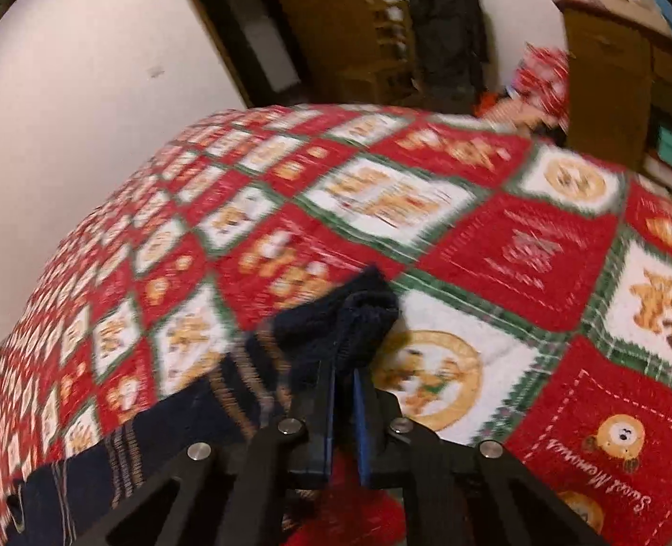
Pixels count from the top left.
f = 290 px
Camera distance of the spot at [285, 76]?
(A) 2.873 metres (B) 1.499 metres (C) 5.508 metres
A
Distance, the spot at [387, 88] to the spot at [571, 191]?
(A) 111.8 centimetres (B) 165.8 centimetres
B
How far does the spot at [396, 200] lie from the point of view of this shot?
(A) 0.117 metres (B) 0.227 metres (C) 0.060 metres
B
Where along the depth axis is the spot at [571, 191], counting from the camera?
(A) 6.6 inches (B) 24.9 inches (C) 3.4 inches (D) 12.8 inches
A
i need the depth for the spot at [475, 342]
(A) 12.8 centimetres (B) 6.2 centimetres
A
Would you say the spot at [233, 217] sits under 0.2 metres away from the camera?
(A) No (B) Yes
A
